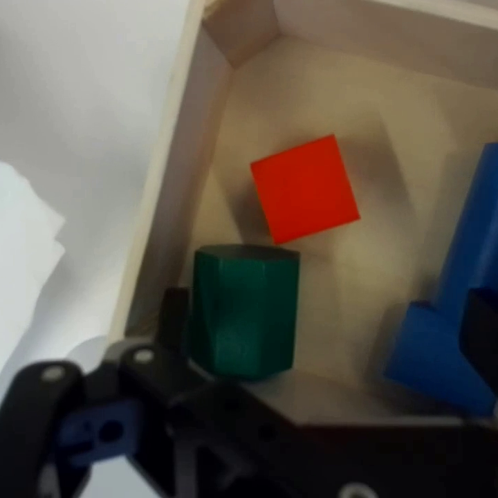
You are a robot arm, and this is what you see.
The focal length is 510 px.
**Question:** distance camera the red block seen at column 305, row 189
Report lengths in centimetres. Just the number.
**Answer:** 17.5

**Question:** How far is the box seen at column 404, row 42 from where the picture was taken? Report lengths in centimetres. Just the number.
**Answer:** 16.8

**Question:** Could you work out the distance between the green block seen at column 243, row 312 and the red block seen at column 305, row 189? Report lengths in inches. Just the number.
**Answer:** 1.9

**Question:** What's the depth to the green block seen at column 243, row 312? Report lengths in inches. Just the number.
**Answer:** 6.7

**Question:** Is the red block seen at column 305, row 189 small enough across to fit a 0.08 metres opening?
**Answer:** yes

